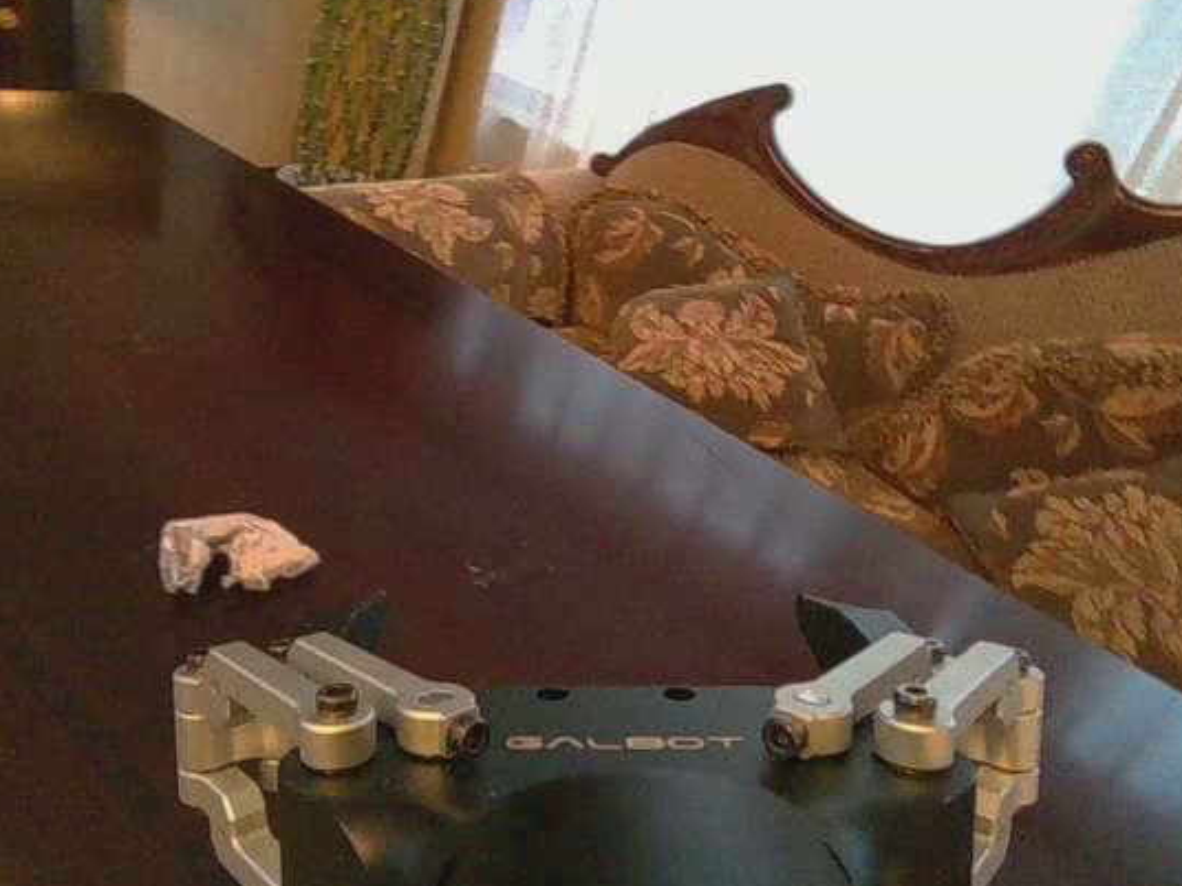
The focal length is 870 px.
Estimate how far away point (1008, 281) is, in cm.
148.2
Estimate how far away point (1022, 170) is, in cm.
195.3
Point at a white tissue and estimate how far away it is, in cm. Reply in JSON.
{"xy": [261, 549], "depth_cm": 31.6}
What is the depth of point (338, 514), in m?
0.367
